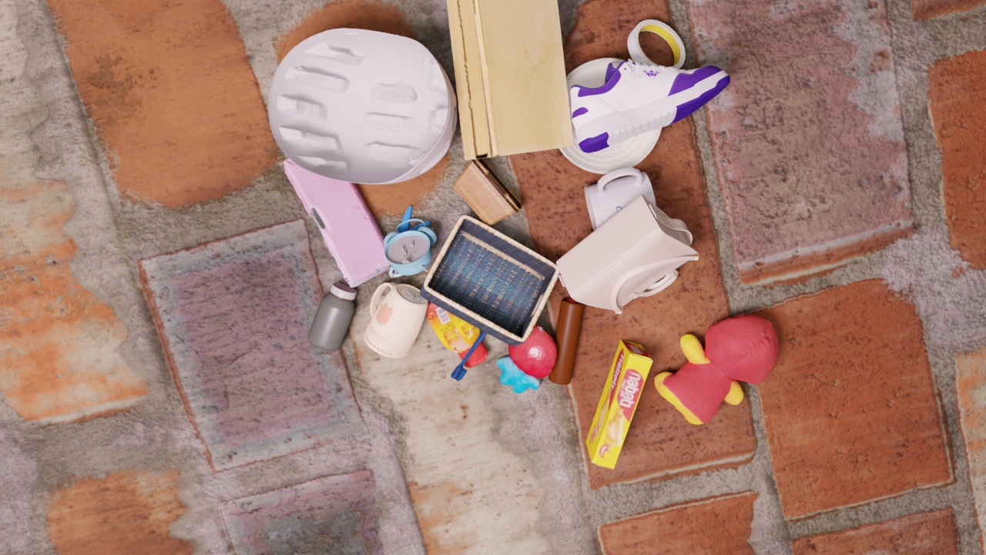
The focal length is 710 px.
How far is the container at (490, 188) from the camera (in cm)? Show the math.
Edge pixels: (470, 161), (514, 213)
Real size ≈ 11.1 cm
Apparent size = √((514 − 470)² + (213 − 161)²) = 68 px
Depth = focal length × real size / apparent size = 710 × 11.1 / 68 = 115.9 cm
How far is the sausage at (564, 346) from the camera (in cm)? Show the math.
Edge pixels: (573, 299), (558, 384)
Real size ≈ 14.7 cm
Apparent size = √((573 − 558)² + (384 − 299)²) = 86 px
Depth = focal length × real size / apparent size = 710 × 14.7 / 86 = 121.4 cm
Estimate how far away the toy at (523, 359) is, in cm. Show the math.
Edge pixels: (547, 333), (504, 385)
Real size ≈ 11.6 cm
Apparent size = √((547 − 504)² + (385 − 333)²) = 67 px
Depth = focal length × real size / apparent size = 710 × 11.6 / 67 = 122.9 cm
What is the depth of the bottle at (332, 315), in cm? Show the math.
Edge pixels: (346, 282), (321, 349)
Real size ≈ 12.0 cm
Apparent size = √((346 − 321)² + (349 − 282)²) = 72 px
Depth = focal length × real size / apparent size = 710 × 12.0 / 72 = 118.3 cm
